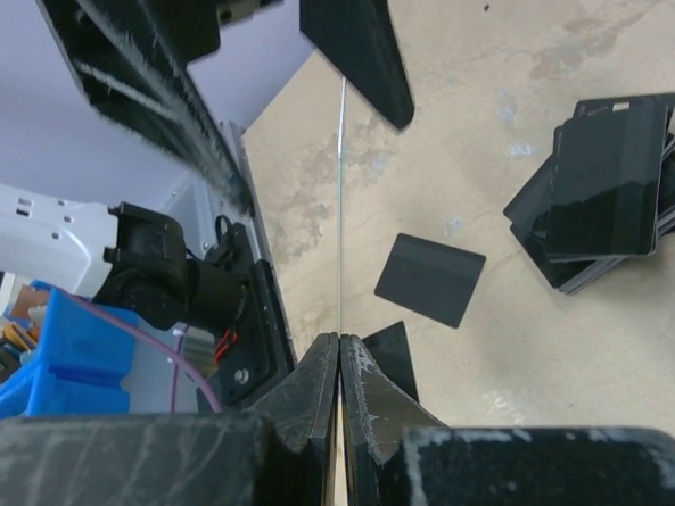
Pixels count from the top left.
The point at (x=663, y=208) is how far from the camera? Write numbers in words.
Twenty-five centimetres.
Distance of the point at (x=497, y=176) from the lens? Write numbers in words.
Thirty-five centimetres.
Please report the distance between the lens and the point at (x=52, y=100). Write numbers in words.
Sixty centimetres.
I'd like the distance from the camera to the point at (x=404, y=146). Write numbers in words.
Forty-three centimetres.
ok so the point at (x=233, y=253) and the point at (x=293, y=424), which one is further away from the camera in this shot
The point at (x=233, y=253).
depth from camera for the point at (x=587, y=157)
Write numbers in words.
Twenty-seven centimetres.
